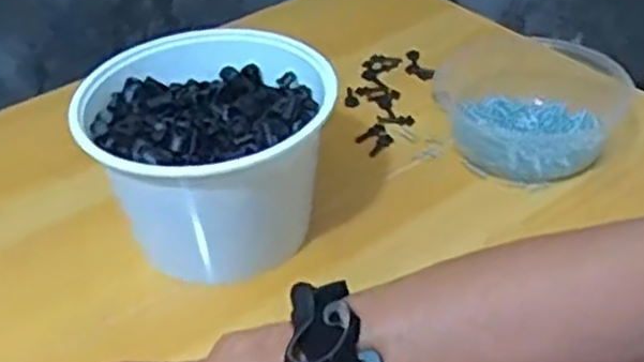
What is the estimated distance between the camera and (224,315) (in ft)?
1.826

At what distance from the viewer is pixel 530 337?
1.110 ft

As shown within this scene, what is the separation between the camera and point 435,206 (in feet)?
2.054

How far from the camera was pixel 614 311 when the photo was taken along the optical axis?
1.076 feet

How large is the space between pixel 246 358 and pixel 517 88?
46.1 centimetres

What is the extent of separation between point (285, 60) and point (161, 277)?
0.571ft

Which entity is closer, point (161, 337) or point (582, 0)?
point (161, 337)

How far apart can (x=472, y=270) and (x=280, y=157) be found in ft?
0.530

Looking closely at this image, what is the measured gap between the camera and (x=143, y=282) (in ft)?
1.857

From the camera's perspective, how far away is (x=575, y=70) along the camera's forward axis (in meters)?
0.736

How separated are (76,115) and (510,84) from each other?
40.5 centimetres

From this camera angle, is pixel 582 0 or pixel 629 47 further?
pixel 629 47

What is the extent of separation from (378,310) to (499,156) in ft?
0.921

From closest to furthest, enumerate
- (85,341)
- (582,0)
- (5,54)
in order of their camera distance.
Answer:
(85,341) → (5,54) → (582,0)

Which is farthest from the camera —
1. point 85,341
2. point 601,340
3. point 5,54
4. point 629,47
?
point 629,47

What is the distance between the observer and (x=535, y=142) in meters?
0.629

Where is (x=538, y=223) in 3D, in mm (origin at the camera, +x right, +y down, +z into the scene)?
(157, 31, 608)

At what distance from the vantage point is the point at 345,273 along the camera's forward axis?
582 millimetres

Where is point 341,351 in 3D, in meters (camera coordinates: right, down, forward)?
(0.008, 0.072, 0.354)

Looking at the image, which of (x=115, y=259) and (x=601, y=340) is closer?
(x=601, y=340)

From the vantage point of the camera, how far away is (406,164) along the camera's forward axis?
659 mm

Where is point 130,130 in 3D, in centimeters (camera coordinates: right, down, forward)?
(-12.5, -3.3, 54.3)

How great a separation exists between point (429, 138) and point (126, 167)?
281 mm
